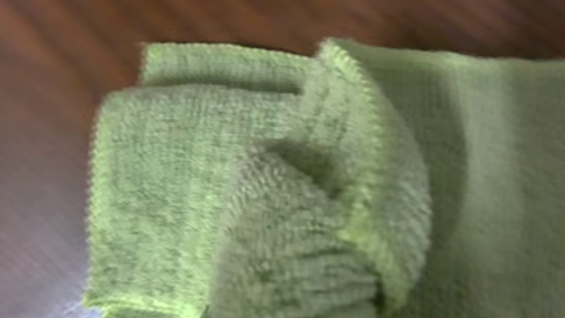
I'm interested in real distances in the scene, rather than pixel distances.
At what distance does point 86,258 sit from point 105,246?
0.70 inches

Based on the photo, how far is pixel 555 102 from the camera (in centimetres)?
12.4

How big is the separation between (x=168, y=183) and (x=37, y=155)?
0.055 metres

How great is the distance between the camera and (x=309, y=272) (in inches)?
2.85

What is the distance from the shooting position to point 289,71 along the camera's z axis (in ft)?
0.480

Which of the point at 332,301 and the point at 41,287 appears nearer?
the point at 332,301

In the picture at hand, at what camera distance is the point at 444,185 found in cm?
11.9

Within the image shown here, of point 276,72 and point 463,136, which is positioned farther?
point 276,72

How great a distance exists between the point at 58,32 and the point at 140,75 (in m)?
0.036

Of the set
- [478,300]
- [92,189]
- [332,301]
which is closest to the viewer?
[332,301]

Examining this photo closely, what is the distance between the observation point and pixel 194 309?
0.132 m

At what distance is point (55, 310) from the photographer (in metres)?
0.144

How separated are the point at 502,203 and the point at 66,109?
5.66 inches

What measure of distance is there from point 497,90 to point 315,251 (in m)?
0.081

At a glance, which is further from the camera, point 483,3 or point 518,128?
point 483,3

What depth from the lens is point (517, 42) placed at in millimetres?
148

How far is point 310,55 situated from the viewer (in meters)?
0.148

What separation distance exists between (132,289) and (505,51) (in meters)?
0.145

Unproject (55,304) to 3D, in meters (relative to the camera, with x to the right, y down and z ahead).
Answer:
(-0.082, 0.052, 0.144)

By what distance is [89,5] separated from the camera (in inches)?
5.89

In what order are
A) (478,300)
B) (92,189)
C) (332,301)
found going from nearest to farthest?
(332,301), (478,300), (92,189)

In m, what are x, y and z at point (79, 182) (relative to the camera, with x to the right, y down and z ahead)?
(-0.073, 0.008, 0.146)

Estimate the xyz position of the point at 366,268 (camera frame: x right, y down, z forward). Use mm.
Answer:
(15, 20, 78)
